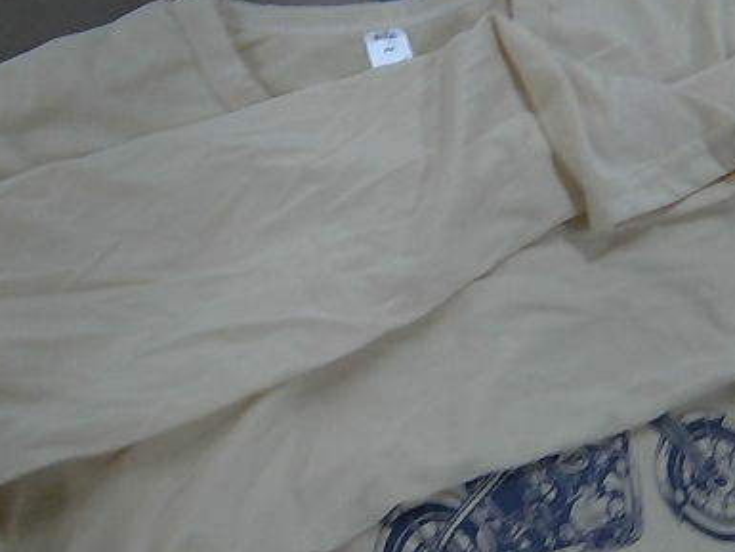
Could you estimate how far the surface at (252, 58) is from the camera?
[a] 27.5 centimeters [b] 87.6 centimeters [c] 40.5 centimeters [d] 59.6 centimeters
[c] 40.5 centimeters
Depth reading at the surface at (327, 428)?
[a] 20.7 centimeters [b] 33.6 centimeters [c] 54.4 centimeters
[b] 33.6 centimeters
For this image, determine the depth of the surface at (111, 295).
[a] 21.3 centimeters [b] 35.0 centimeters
[b] 35.0 centimeters
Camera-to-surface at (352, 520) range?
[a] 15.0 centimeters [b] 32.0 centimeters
[b] 32.0 centimeters
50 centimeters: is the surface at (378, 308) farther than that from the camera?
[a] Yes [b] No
[b] No
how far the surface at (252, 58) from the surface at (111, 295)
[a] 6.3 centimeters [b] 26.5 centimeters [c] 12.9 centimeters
[c] 12.9 centimeters
